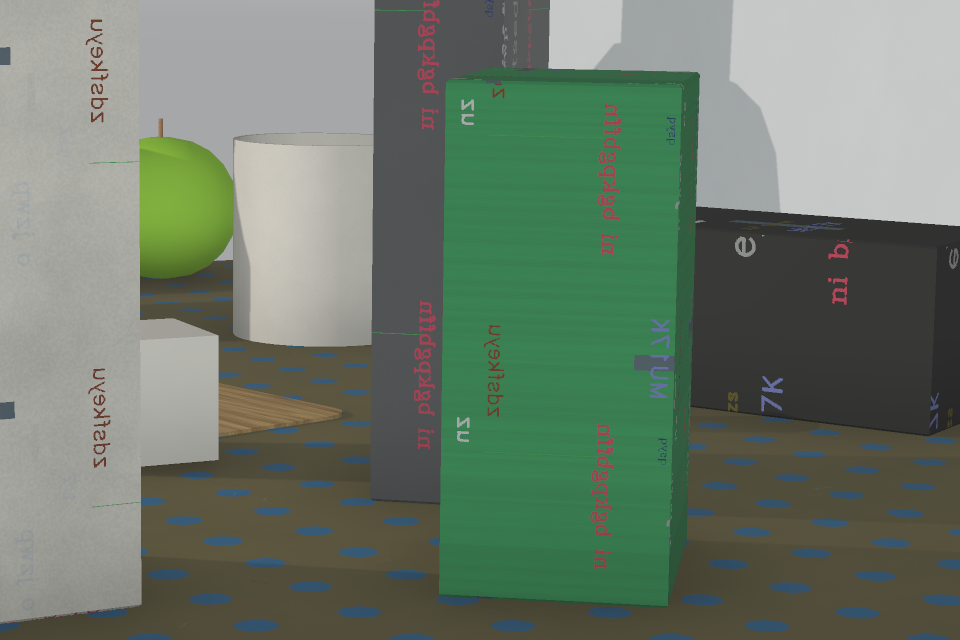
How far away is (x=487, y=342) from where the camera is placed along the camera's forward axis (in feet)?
2.166

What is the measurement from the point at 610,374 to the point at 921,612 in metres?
0.106

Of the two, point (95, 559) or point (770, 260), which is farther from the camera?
point (770, 260)

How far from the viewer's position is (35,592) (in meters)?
0.641

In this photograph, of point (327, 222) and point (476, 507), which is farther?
point (327, 222)

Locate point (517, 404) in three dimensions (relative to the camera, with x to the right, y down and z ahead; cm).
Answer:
(1.0, 2.3, 66.1)

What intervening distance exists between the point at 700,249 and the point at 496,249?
12.17 inches

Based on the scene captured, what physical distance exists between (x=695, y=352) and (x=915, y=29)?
9.04 inches

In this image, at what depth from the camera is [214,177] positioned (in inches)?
51.25

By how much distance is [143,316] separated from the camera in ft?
3.886

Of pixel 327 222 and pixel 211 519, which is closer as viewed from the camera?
pixel 211 519

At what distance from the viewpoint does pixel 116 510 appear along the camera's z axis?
2.131 feet

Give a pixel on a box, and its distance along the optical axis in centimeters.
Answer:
(567, 334), 65.7 centimeters

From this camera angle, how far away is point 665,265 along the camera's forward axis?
2.133 feet

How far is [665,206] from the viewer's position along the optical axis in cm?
64.8

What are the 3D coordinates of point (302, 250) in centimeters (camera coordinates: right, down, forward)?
(-7.9, -3.1, 109.5)

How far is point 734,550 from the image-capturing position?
0.731 metres

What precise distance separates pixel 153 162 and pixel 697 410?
17.11 inches
